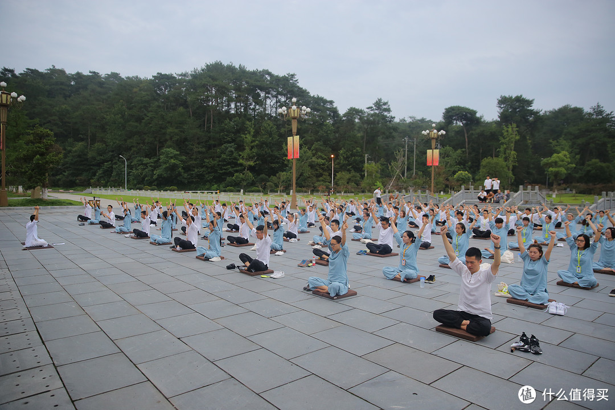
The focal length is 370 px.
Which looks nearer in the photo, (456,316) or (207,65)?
(456,316)

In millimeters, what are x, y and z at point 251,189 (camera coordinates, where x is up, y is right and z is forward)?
(2128, -7831, 52281)

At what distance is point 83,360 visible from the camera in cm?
456

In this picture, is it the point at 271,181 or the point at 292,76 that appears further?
the point at 292,76

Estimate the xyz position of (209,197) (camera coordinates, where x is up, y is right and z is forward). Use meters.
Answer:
(0.75, -9.53, 36.16)

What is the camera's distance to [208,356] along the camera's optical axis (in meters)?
4.68

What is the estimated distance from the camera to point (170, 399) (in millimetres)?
3721

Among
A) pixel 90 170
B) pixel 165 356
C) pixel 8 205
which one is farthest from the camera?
pixel 90 170

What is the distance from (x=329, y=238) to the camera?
7805 mm

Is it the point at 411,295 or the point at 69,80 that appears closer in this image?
the point at 411,295

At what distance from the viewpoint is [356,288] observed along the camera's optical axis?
788 centimetres

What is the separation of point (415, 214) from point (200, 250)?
9106mm

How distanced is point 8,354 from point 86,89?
84473mm

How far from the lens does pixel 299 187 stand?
53.2 meters

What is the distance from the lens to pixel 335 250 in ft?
23.3

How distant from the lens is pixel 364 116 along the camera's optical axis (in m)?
62.0

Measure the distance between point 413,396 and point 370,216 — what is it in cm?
1158

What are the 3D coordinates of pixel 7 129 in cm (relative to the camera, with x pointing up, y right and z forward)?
(702, -2791, 3450)

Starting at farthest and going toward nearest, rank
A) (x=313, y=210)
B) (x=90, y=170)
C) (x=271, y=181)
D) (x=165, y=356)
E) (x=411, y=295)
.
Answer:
(x=90, y=170) → (x=271, y=181) → (x=313, y=210) → (x=411, y=295) → (x=165, y=356)

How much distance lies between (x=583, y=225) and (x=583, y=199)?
1167 inches

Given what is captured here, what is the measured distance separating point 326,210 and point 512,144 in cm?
4509

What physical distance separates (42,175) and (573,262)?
32132mm

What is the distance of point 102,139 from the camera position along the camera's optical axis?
66.4 meters
